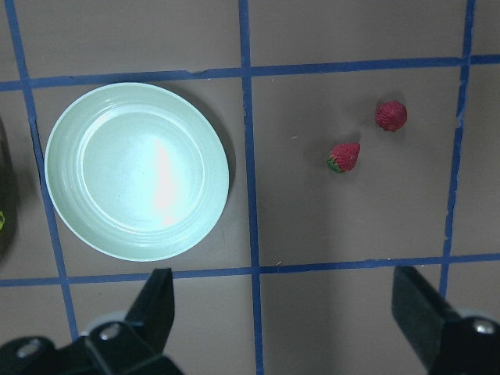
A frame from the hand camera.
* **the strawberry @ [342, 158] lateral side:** Right
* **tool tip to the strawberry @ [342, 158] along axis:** 25.0 centimeters
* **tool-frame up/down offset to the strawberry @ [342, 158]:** Up 1.9 centimeters
